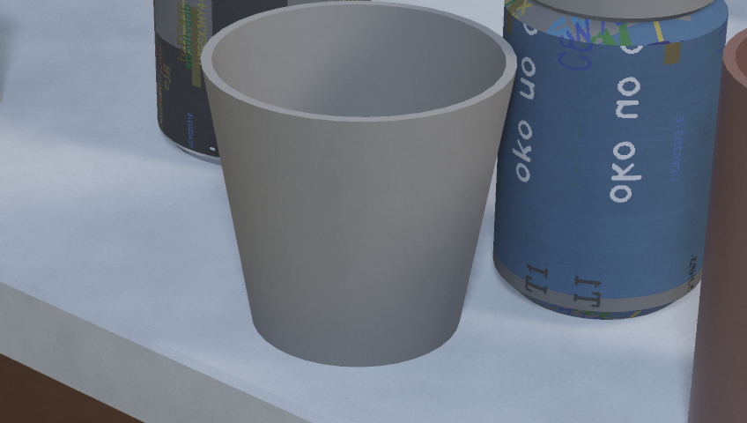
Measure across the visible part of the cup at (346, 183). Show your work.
Actual size: about 7.6 cm
Edges: (229, 207), (496, 153)
Apparent size = sqrt((496 - 229)^2 + (207 - 153)^2) = 272 px
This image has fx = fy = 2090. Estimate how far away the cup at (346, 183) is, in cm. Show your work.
Depth = focal length * actual size / apparent size = 2090 * 7.6 / 272 = 58.4 cm
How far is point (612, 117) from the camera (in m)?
0.58
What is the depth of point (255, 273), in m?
0.59
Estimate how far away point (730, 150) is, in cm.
50.4
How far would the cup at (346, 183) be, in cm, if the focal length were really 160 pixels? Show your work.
Depth = focal length * actual size / apparent size = 160 * 7.6 / 272 = 4.5 cm
